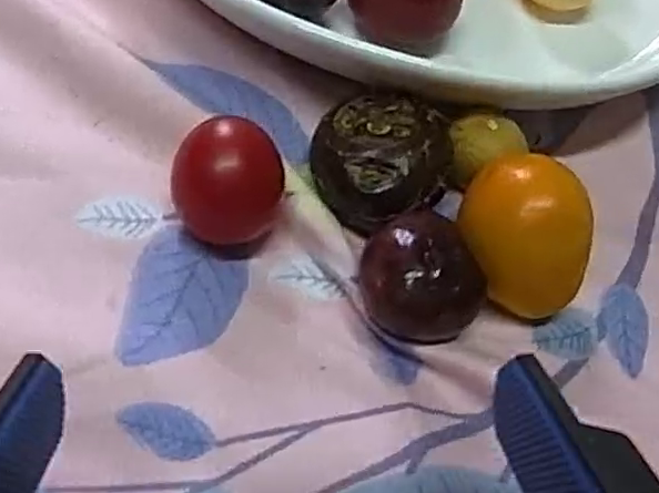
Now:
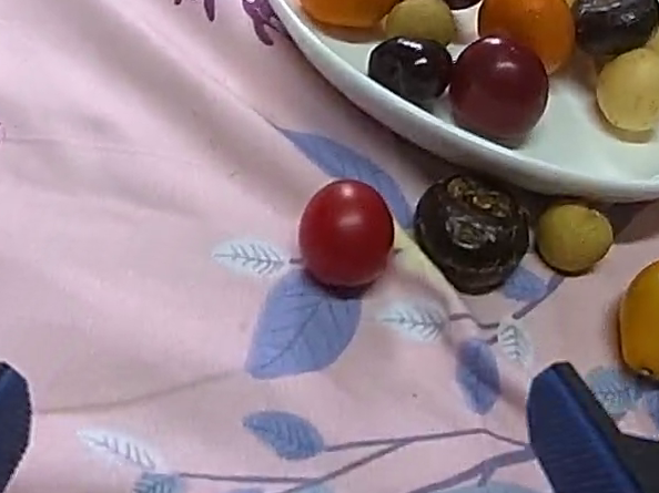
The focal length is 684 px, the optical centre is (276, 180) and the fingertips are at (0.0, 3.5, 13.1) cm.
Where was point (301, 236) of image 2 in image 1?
[174, 188]
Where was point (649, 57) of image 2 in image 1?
out of view
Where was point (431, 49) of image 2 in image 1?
out of view
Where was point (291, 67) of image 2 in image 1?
out of view
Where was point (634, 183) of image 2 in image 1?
[576, 84]
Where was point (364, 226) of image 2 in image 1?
[246, 170]
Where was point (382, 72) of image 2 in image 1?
out of view
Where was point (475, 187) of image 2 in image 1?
[378, 107]
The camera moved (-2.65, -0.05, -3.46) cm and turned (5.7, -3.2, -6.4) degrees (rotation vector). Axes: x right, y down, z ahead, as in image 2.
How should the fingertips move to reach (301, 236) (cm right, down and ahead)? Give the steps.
In image 1: (174, 188)
Lens distortion: small
Corrected for the turn = (174, 188) rotated by (-5.7, 3.2, 6.4) degrees = (208, 247)
Parallax in x = 208 − 301 = -93 px
Pixels from centre = 208 − 276 = -68 px
Depth = (focal length × move right − pixels from centre × move ahead) ÷ parallax = (684 × (-2.65) − (-68) × (-3.46)) ÷ (-93) = (-1812.6 − 235.28) ÷ (-93) = -2047.88 ÷ (-93) = 22.0 cm
Right of the camera = (x − centre x) × depth ÷ focal length = (301 − 276) × 22.0 ÷ 684 = 0.8 cm
Down from the camera = (y − centre y) × depth ÷ focal length = (236 − 180) × 22.0 ÷ 684 = 1.8 cm
From the fingertips = (right, down, depth) − fingertips = (0.8, 1.8, 22.0) − (0.0, 3.5, 13.1) = (0.8, -1.7, 8.9) cm
Would closing now pinch that exact spot? no
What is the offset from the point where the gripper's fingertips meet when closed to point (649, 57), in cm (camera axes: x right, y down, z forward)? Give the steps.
In image 1: out of view, so can't triangulate
Estimated depth ≈ 26.2 cm
Right of the camera ≈ 16.2 cm
Down from the camera ≈ -5.4 cm
From the fingertips = (right, down, depth) − fingertips = (16.2, -5.4, 26.2) − (0.0, 3.5, 13.1) = (16.2, -8.9, 13.1) cm
Would closing now pinch that exact spot? no
